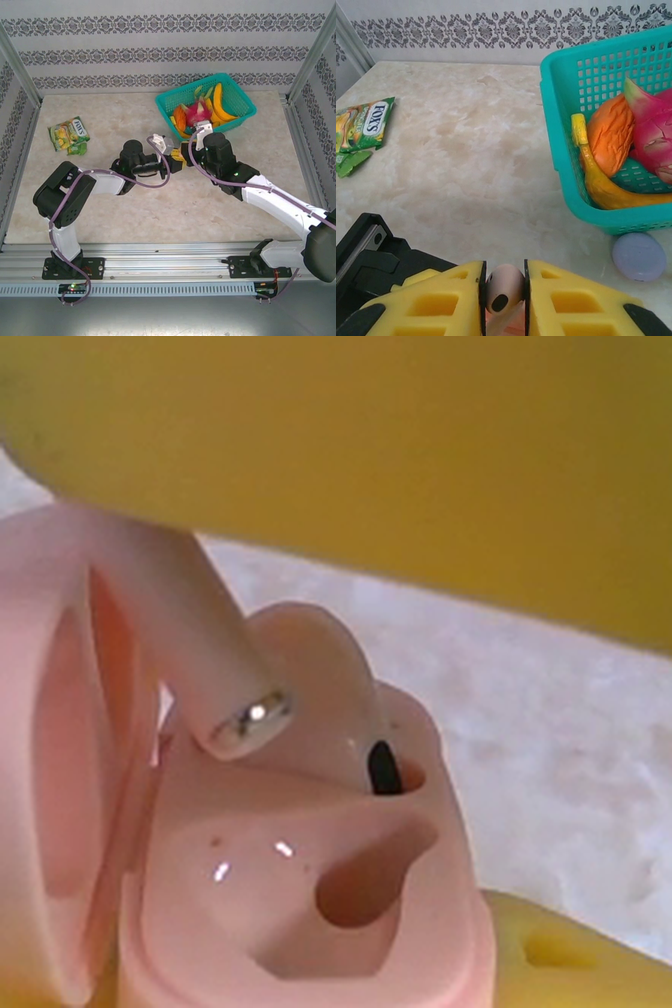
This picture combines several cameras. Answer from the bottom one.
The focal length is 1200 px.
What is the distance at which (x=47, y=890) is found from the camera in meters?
0.067

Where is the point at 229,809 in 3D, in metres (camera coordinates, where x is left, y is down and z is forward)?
(0.007, 0.008, 0.076)

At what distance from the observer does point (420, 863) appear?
76 mm

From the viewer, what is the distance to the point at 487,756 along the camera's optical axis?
398 mm

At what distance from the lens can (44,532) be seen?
71mm

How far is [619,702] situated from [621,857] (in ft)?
0.269

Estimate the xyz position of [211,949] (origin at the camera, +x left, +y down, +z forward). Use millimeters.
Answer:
(7, 15, 67)

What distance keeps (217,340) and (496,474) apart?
1.3 cm

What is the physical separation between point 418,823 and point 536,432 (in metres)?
0.040

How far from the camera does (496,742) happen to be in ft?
1.331

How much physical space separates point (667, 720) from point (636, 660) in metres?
0.036

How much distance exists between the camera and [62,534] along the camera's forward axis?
7.0 centimetres

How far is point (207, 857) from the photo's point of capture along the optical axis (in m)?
0.073

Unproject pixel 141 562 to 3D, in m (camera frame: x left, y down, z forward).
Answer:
(0.011, -0.006, 0.068)

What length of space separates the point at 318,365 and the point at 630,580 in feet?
0.047

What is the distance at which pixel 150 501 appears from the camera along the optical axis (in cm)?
5.3

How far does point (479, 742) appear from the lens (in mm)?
403
